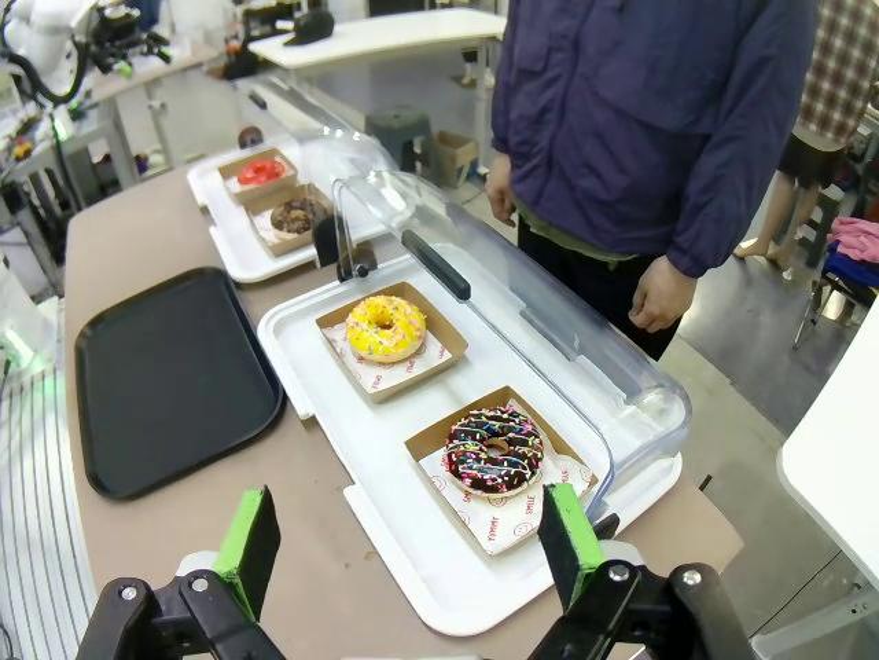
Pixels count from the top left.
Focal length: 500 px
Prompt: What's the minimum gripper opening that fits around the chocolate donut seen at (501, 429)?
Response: 9.6 centimeters

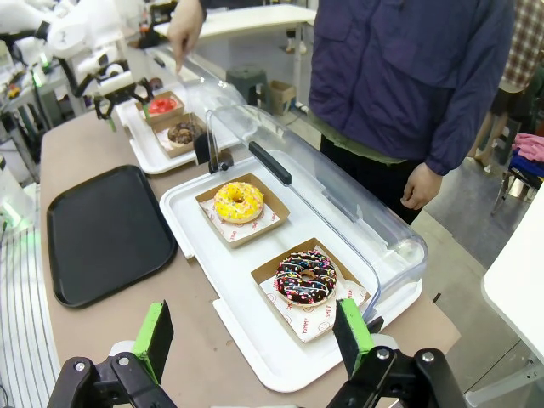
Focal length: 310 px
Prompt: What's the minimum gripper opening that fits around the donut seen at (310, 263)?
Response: 9.3 centimeters

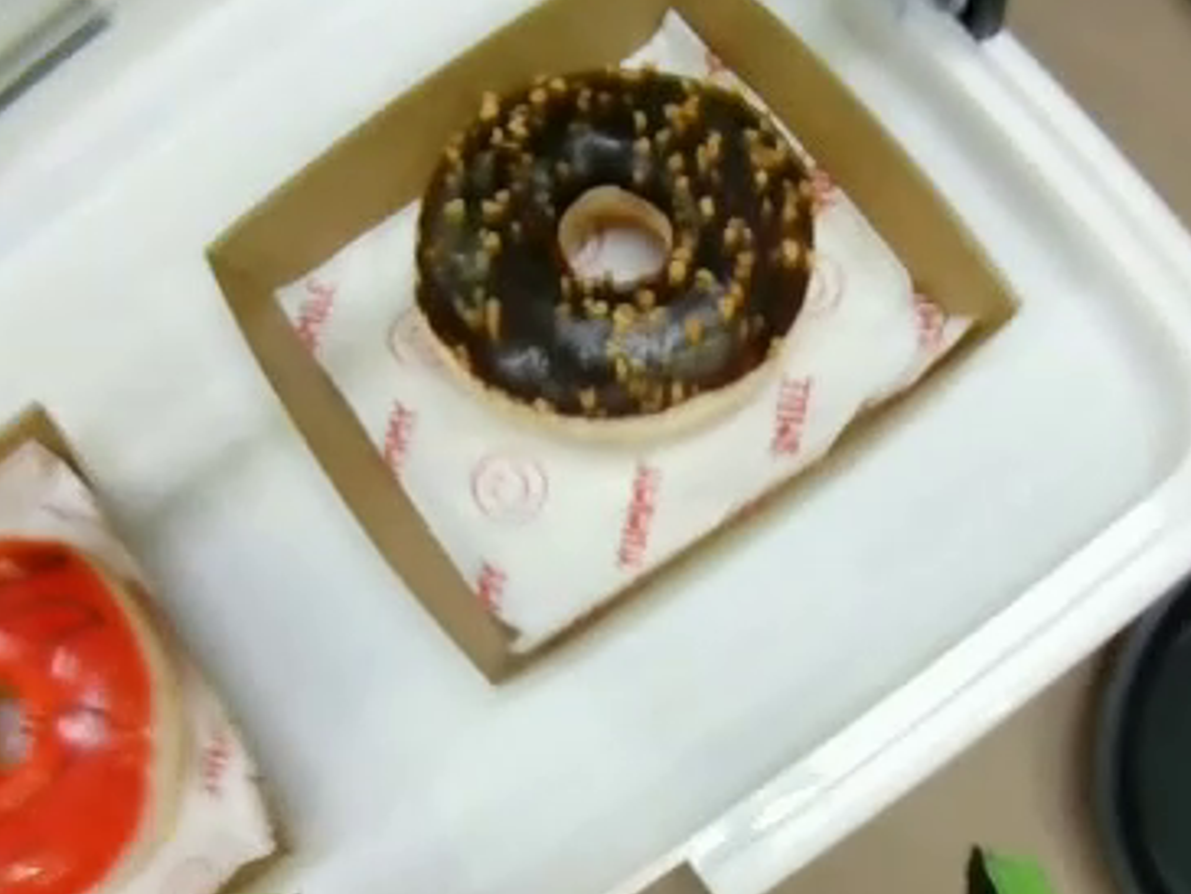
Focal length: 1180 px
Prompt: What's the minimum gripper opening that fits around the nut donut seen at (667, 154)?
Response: 8.8 centimeters

